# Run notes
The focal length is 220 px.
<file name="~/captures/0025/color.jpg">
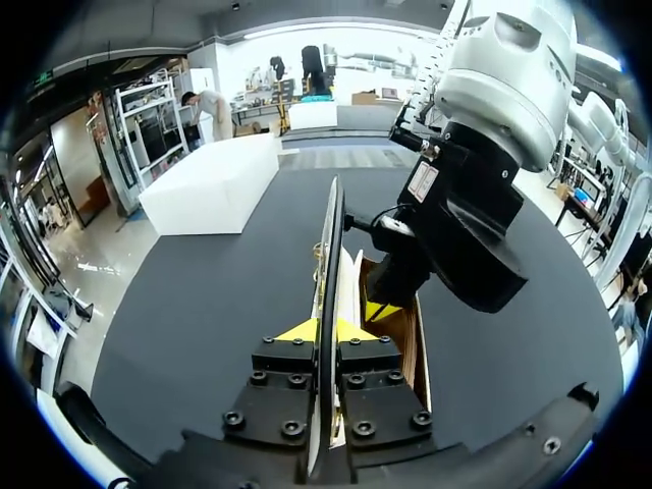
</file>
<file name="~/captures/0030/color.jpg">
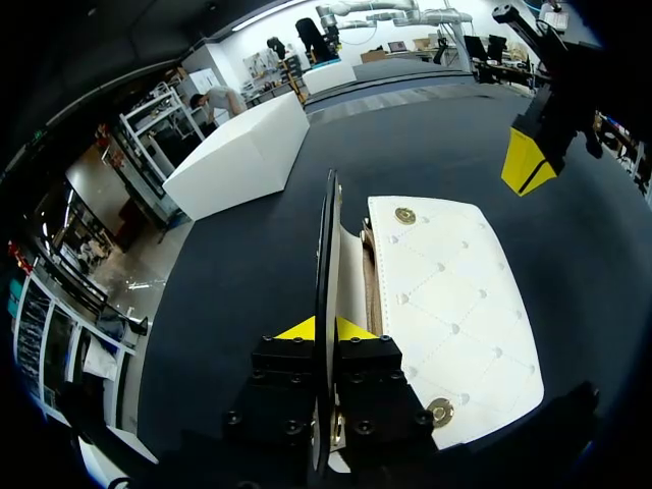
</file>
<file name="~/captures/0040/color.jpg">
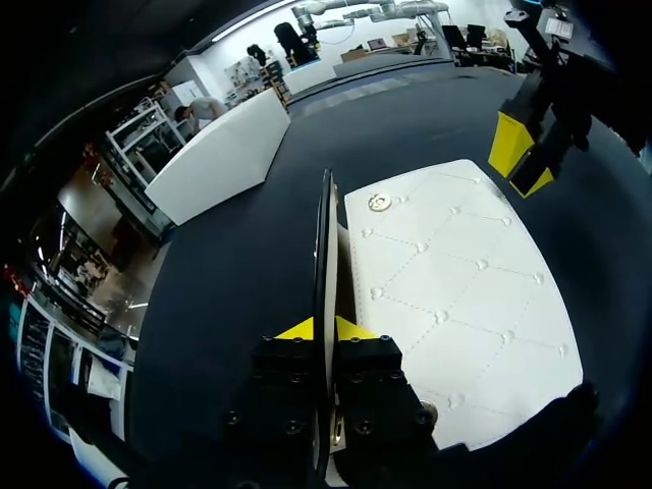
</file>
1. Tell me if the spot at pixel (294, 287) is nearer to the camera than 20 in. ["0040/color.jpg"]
yes
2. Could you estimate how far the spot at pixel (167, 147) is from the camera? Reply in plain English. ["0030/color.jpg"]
The photo places the spot at pixel (167, 147) at a depth of 99.4 in.
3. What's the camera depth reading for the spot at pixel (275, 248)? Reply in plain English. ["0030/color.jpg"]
Looking through the camera, the spot at pixel (275, 248) is about 13.4 in away.
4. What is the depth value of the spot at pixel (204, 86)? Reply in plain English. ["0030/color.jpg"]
The z-distance from the camera to the spot at pixel (204, 86) is 118.0 in.
